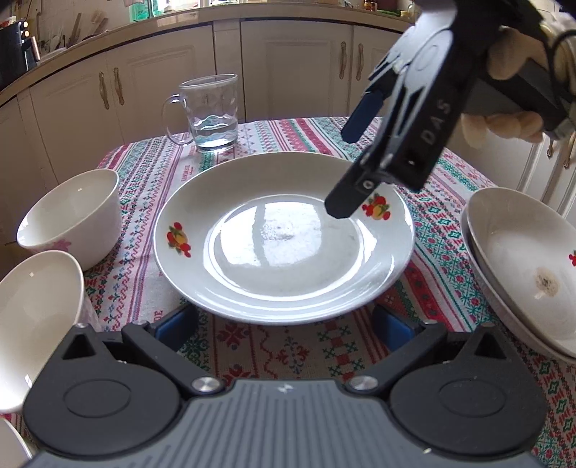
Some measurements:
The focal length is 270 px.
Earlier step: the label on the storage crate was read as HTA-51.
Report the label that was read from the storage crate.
HTA-51
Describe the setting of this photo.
It looks like a kitchen, with pale cabinets and a countertop in the background.
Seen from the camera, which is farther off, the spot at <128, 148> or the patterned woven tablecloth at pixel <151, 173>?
I think the spot at <128, 148>.
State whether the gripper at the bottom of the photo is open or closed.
It's open.
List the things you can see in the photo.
There are white plates, white cups or bowls, a clear glass mug, a patterned cloth, cabinets and black gripper parts.
